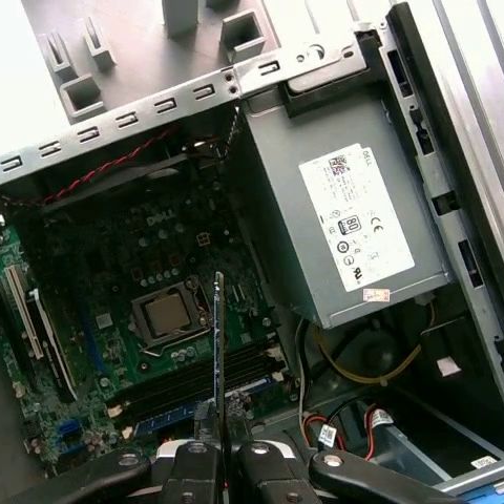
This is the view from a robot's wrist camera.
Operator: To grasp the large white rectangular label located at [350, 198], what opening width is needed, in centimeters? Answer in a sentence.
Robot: The real width of the large white rectangular label located at [350, 198] is roughly 4.1cm.
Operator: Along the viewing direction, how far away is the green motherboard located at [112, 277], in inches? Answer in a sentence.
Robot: Looking through the camera, the green motherboard located at [112, 277] is about 14.9in away.
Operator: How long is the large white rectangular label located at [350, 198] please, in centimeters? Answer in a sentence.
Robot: The estimate for the length of the large white rectangular label located at [350, 198] is 7.8cm.
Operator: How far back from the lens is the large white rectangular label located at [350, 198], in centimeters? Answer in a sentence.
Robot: The camera is separated from the large white rectangular label located at [350, 198] by 23.7cm.
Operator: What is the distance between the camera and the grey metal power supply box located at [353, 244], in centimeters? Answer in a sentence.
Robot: The estimated depth of the grey metal power supply box located at [353, 244] from the camera is 23.7cm.
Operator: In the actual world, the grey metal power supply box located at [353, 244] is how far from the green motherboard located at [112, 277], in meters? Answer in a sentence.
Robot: In the real scene, the grey metal power supply box located at [353, 244] and the green motherboard located at [112, 277] are separated by 0.219m, point to point.
